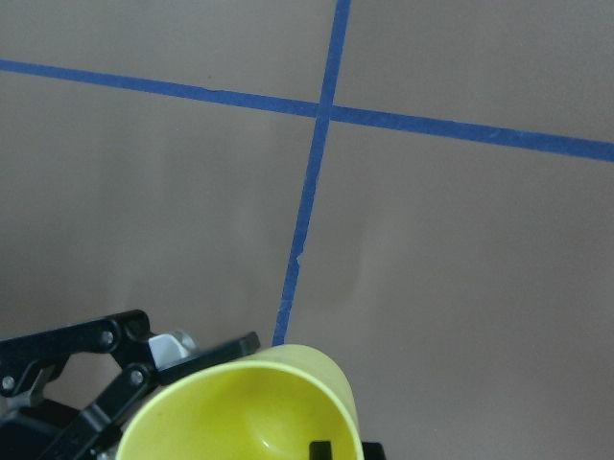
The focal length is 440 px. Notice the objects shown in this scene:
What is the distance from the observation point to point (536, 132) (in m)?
0.254

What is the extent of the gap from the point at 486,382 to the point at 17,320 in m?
0.435

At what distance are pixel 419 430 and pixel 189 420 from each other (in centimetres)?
17.5

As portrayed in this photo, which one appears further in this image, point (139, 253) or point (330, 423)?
point (139, 253)

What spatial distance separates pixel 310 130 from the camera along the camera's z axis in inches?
12.13

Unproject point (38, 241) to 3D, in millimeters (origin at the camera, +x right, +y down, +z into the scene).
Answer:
(-257, 12, 422)

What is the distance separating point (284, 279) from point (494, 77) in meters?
0.190

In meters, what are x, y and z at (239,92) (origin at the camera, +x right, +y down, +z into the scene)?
(-0.050, -0.101, 0.327)

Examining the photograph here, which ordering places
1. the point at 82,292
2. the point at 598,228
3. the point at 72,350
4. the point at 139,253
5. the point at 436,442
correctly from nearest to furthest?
1. the point at 72,350
2. the point at 598,228
3. the point at 436,442
4. the point at 139,253
5. the point at 82,292

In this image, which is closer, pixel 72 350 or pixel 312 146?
pixel 72 350

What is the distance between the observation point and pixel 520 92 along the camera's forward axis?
0.256m

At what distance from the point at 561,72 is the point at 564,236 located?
9.2 cm

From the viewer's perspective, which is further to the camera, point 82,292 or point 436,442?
point 82,292

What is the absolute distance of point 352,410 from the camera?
169 millimetres

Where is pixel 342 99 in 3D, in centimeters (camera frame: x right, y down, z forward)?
(2.4, -8.7, 29.7)

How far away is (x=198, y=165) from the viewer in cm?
34.6

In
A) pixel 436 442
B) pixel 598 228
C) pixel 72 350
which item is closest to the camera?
pixel 72 350

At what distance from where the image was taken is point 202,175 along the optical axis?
34.5cm

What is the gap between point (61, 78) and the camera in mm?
397

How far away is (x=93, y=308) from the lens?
0.400 m

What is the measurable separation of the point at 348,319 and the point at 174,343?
0.477ft

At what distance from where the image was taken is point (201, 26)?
336mm

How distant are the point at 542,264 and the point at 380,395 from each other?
0.440 feet
